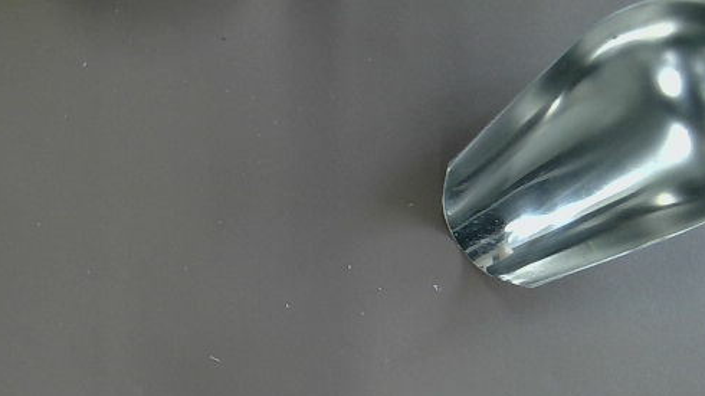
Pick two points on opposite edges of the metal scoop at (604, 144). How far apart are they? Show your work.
Real span ≈ 9.1 cm
Edge pixels: (569, 51), (643, 245)
Span in pixels = √((643 - 569)² + (245 - 51)²) = 208 px
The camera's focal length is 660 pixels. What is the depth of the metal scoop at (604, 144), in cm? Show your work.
Distance = focal length · real span / span in pixels = 660 · 9.1 / 208 = 28.9 cm
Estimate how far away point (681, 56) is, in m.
0.278
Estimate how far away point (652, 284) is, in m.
0.315
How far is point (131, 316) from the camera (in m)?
0.353
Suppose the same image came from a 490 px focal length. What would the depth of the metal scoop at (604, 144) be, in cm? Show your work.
Distance = focal length · real span / span in pixels = 490 · 9.1 / 208 = 21.4 cm
